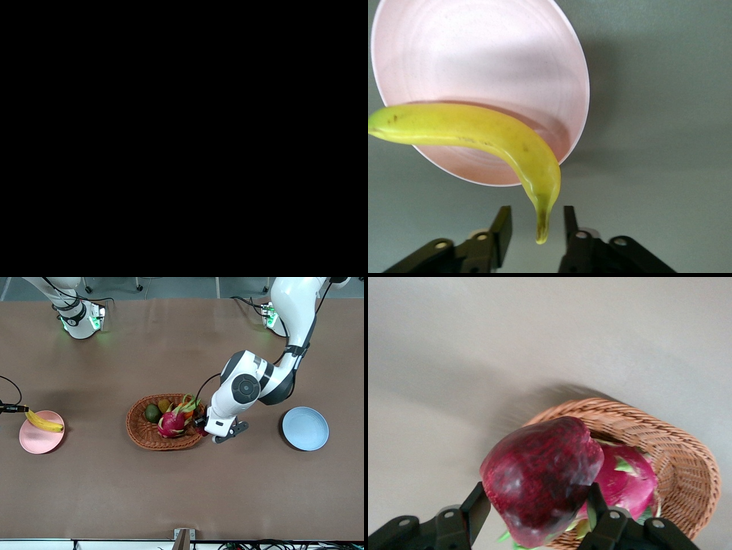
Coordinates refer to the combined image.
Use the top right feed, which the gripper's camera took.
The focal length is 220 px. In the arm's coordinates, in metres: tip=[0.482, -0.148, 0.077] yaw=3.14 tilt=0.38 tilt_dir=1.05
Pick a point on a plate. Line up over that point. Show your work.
Plate: at (482, 80)
Going straight down, the gripper lands at: (542, 201)
Error right in the image ≈ -0.068 m
Error up in the image ≈ 0.085 m
Image right, in the arm's axes = (cos(yaw), sin(yaw)) = (cos(3.14), sin(3.14)) = (-1.000, 0.002)
Image up, in the arm's axes = (-sin(yaw), cos(yaw)) = (-0.002, -1.000)
Move = error right × image right + error up × image up = -0.068 × (-1.000, 0.002) + 0.085 × (-0.002, -1.000) = (0.068, -0.085) m
New position = tip + move = (0.482, -0.148) + (0.068, -0.085) = (0.550, -0.233) m
Length of the move = √(0.068² + (-0.085)²) = 0.109 m
Lined up to begin with (within 0.02 m)? 0.109 ≥ 0.02, so no
